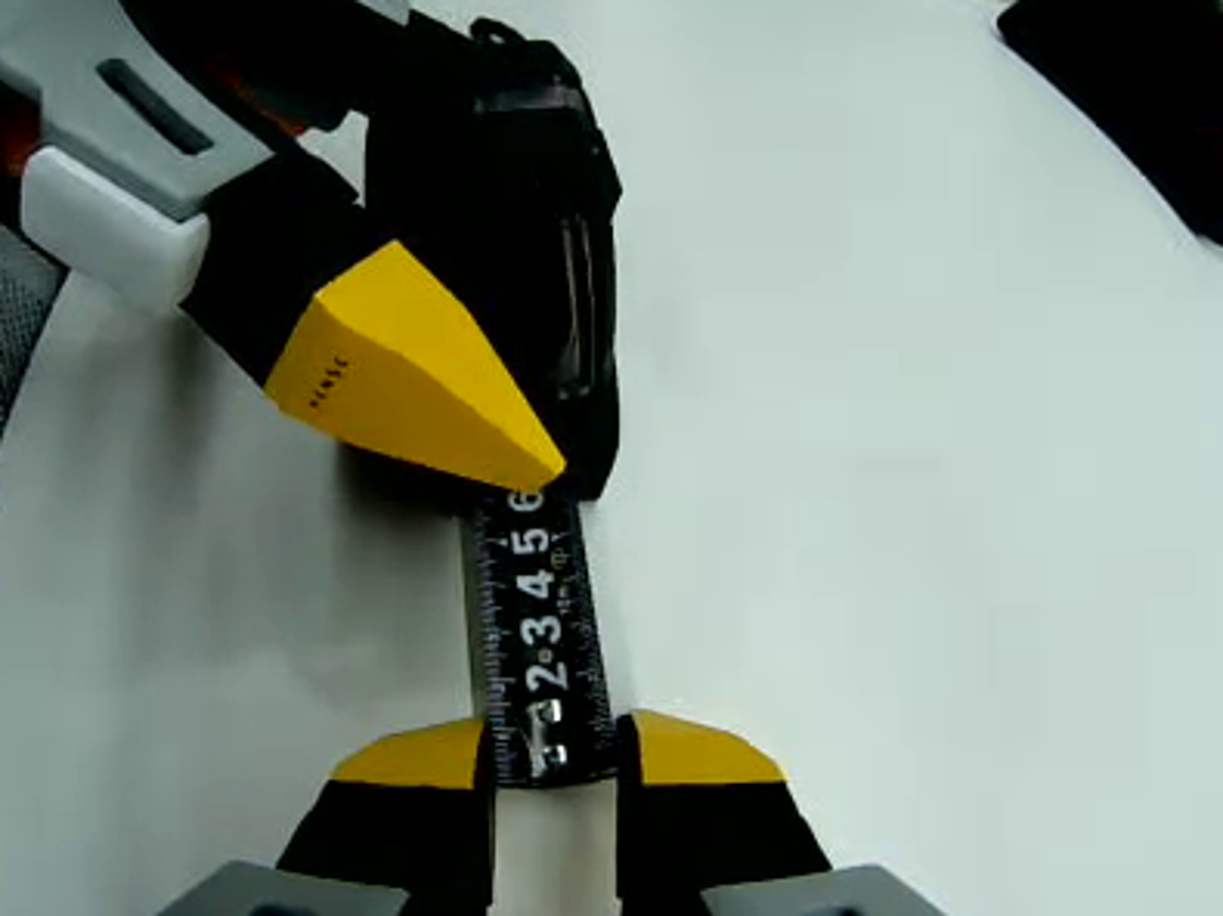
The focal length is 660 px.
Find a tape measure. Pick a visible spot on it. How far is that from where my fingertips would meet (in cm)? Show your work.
Where the fingertips would meet: pixel (580, 690), depth: about 12.5 cm
Tape measure: pixel (546, 707), depth: about 10.7 cm
Ahead = object depth - fingertip depth = 10.7 - 12.5 = -1.8 cm
Right of the fingertips: about -0.7 cm
Down from the fingertips: about -0.6 cm
Distance = sqrt(ahead^2 + right^2 + down^2) = sqrt((-1.8)^2 + (-0.7)^2 + (-0.6)^2) = 2.0 cm
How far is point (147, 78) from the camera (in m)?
0.088
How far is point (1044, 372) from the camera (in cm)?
17.4
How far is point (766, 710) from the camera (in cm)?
12.7
